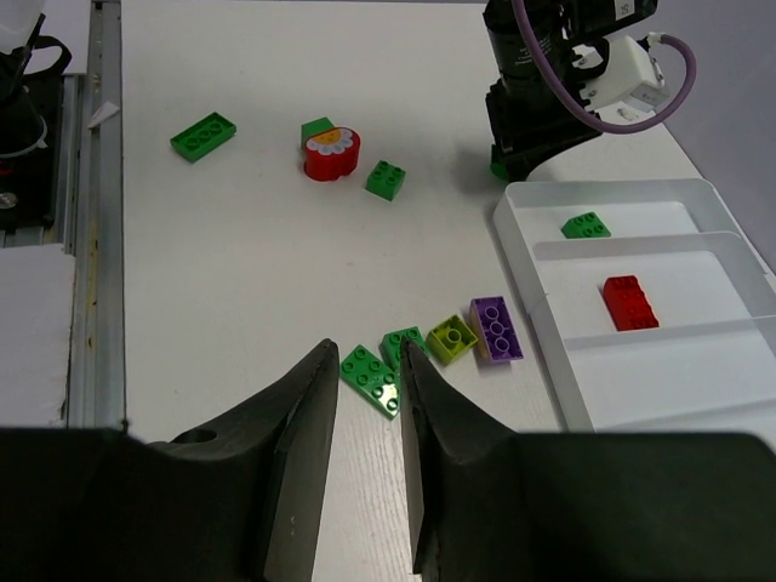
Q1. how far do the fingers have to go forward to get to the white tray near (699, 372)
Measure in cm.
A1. ~15.7 cm.

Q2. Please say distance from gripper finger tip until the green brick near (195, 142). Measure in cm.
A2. ~44.2 cm.

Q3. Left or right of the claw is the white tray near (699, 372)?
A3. Right.

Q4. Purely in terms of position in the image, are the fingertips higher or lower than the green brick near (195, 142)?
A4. Lower.

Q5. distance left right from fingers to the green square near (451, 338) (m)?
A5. Right: 0.063 m.

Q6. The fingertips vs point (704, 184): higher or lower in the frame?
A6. Lower.

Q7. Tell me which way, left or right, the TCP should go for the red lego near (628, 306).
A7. Right.

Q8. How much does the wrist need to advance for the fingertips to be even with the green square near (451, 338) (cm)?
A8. ~16.5 cm.

